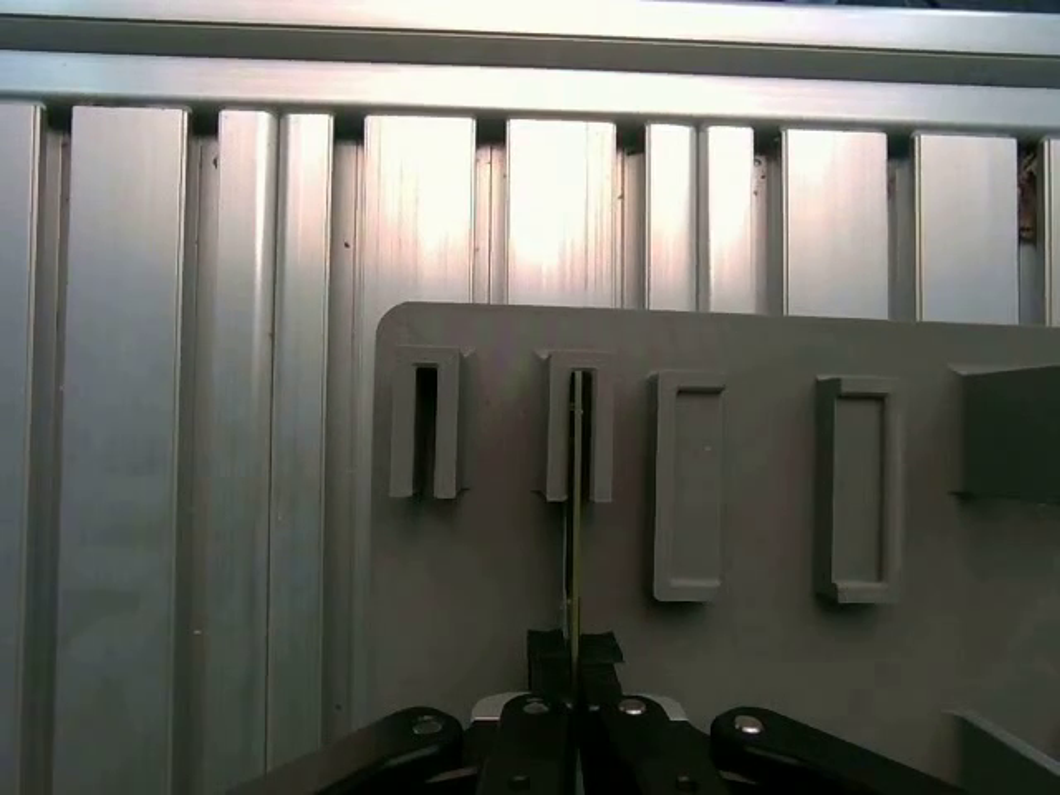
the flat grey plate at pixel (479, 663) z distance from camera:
17 centimeters
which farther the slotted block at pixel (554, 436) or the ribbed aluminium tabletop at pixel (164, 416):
the ribbed aluminium tabletop
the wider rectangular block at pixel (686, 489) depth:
17 centimeters
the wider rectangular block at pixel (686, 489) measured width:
2 centimeters
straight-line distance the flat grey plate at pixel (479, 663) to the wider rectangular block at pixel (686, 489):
7 centimeters
